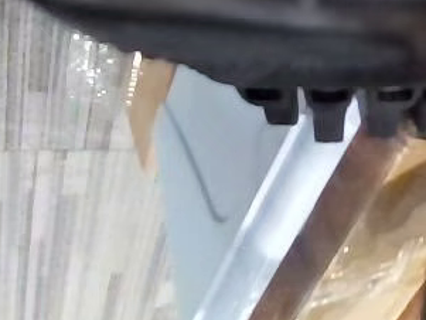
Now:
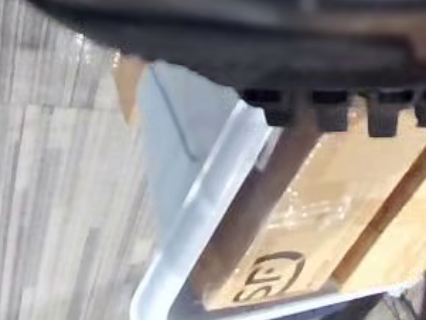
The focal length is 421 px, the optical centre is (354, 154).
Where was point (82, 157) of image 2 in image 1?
[99, 201]
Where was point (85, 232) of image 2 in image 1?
[106, 279]
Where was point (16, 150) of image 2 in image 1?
[29, 199]
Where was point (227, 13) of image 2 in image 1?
on the gripper
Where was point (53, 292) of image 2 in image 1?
out of view
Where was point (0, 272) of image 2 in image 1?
out of view
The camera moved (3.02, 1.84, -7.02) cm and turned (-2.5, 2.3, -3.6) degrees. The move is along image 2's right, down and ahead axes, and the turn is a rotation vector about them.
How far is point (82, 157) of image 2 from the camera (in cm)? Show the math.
Same point in image 1: (99, 201)
Lens distortion: small
Corrected for the turn = (99, 201) rotated by (2.5, -2.3, 3.6) degrees = (74, 166)
Parallax in y = 166 - 157 = 9 px, too small to triangulate
Depth: about 94.3 cm
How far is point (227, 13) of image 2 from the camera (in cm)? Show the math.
Same point in image 1: it moves with the camera, so can't triangulate
Depth: about 5.0 cm
